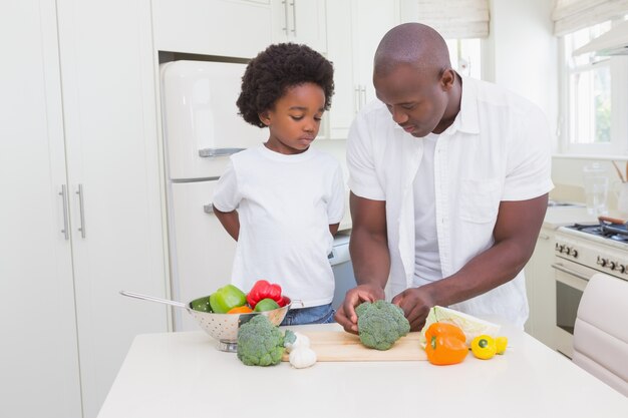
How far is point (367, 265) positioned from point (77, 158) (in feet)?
5.31

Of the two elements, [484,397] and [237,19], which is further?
[237,19]

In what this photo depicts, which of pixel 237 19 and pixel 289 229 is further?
pixel 237 19

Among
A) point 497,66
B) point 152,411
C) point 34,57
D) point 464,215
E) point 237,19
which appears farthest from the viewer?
point 497,66

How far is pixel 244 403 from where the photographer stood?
109cm

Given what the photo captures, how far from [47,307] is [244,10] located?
5.50ft

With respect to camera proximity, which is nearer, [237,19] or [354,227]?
[354,227]

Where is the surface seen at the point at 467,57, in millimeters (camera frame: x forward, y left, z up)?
(4785, -1053, 1036)

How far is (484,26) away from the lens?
4633mm

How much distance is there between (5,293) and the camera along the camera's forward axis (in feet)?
8.82

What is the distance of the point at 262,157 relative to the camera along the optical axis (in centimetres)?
193

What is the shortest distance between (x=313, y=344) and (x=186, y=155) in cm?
187

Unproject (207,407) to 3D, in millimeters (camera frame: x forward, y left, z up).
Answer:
(1083, 165, -308)

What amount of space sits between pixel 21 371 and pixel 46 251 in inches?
18.9

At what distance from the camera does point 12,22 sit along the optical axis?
2.67 metres

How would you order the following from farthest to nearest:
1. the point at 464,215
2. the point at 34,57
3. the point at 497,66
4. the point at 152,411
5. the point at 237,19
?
the point at 497,66
the point at 237,19
the point at 34,57
the point at 464,215
the point at 152,411

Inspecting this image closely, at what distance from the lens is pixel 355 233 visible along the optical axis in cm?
179

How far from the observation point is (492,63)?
182 inches

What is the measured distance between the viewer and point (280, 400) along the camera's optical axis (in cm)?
110

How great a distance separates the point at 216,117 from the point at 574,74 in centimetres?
261

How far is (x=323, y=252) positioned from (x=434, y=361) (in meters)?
0.67

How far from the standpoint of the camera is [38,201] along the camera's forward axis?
9.00 ft

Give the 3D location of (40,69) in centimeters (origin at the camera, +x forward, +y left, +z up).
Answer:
(274, 107, 55)
